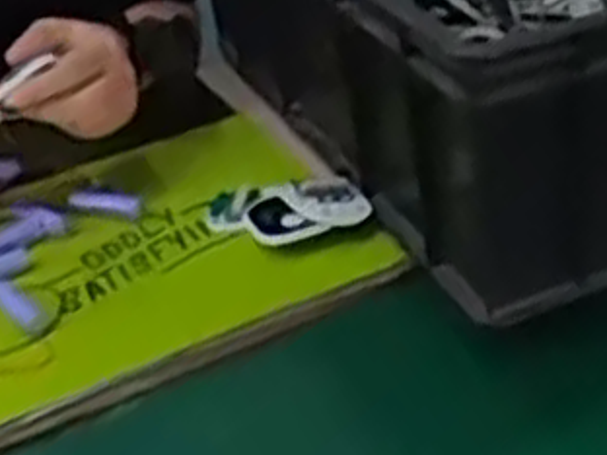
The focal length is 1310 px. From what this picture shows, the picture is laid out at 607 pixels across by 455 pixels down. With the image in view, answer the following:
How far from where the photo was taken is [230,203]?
862 millimetres

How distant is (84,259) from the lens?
84.2 centimetres

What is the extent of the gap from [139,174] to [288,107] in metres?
0.116

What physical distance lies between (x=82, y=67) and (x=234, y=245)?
16.0 centimetres

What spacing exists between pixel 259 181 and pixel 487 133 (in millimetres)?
260

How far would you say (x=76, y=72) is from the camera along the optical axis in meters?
0.855

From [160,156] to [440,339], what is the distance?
11.20 inches

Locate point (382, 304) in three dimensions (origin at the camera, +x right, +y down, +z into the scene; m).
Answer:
(0.048, 0.046, 0.789)

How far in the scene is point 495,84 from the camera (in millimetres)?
621

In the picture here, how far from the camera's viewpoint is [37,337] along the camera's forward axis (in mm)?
769

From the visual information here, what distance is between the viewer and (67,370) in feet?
2.502

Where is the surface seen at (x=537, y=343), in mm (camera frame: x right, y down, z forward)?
(134, 67, 741)

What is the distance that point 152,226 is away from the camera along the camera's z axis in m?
0.868

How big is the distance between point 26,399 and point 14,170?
22.5 centimetres

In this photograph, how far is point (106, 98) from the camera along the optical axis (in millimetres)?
867

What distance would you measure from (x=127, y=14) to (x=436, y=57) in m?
0.402

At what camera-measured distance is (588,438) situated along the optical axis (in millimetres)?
756

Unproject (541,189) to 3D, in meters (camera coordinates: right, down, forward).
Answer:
(0.122, -0.019, 0.661)
